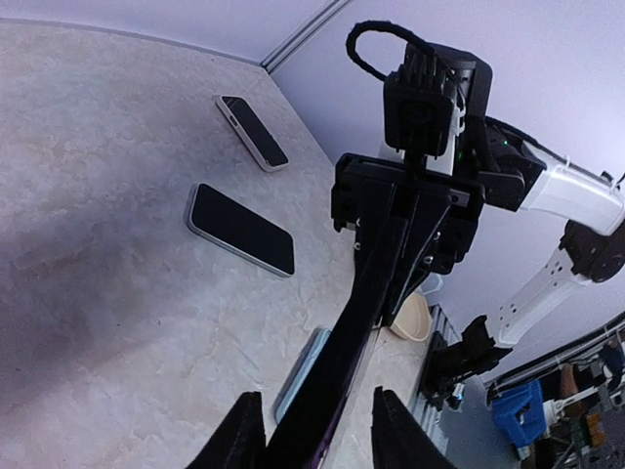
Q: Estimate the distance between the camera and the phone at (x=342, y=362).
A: 9.5 cm
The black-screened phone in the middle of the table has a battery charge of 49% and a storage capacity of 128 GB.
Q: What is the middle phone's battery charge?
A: 49%
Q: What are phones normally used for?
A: calling and messaging
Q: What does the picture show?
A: A black gripper reaches over a pale tabletop with flat, phone-like devices on it, while a black and white robot arm is visible on the right.
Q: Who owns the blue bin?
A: I can't tell who owns it from the photo.
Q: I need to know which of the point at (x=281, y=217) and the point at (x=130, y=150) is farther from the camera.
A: the point at (x=281, y=217)
